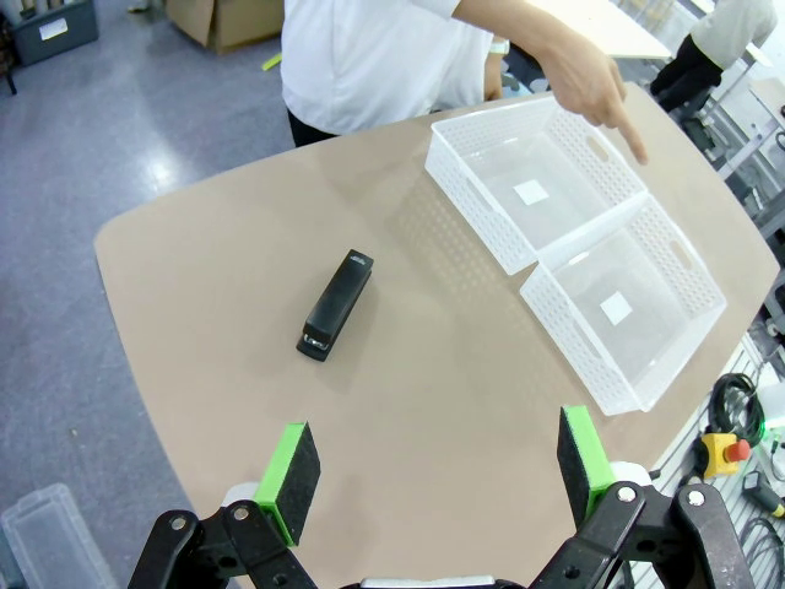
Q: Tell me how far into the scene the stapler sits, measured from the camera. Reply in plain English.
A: Roughly 42.0 centimetres.
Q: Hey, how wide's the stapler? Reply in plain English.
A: Looks like 3.2 centimetres.
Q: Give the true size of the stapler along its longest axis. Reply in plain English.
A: I'd put the stapler at 11.9 centimetres.
